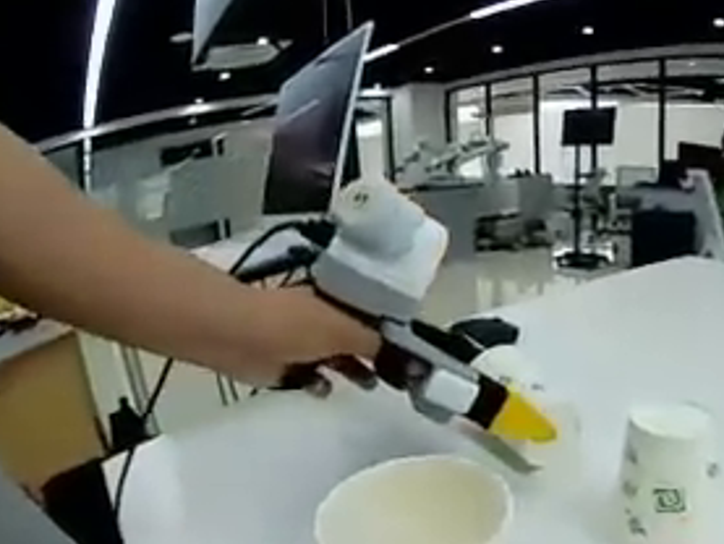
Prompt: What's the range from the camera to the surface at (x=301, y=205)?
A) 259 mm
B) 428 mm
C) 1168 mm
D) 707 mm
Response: D

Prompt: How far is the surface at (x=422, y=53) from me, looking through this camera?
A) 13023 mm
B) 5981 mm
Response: B

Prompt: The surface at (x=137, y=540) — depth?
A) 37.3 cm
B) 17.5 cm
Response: A

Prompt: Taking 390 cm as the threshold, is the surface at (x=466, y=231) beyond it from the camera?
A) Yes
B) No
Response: A

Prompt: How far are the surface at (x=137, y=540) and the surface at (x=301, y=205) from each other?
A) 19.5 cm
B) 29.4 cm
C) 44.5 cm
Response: C

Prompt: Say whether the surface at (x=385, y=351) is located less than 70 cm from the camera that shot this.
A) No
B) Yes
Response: B

